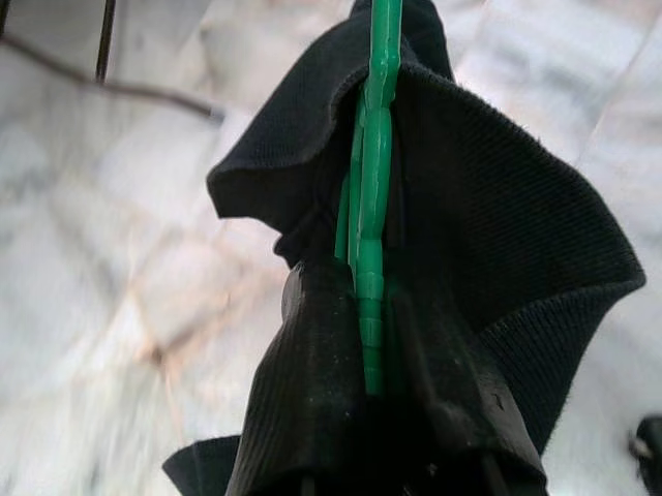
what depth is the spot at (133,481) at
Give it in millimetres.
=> 679
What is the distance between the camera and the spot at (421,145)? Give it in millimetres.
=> 97
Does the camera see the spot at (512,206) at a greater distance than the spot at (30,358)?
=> No.
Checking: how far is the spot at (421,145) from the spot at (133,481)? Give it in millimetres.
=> 792
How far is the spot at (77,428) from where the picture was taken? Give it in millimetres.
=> 725
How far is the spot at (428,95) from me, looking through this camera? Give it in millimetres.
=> 89
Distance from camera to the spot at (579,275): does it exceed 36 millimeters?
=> Yes.
